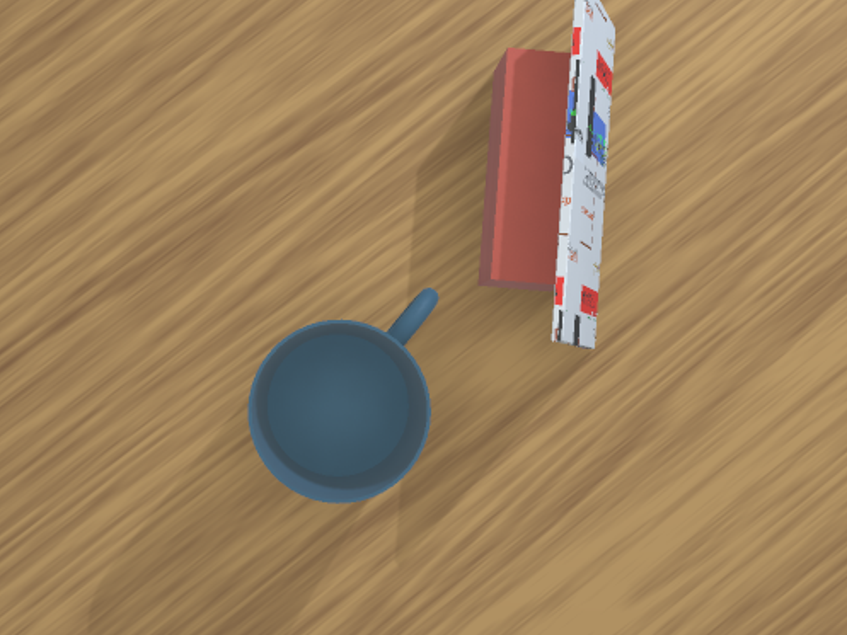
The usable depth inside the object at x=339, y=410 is 6.8 cm.
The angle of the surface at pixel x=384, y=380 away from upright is 90 deg.
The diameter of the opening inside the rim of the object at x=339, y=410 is 8.3 cm.
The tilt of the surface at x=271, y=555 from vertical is 90 deg.
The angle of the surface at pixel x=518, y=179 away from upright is 90 deg.
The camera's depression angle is 84 deg.
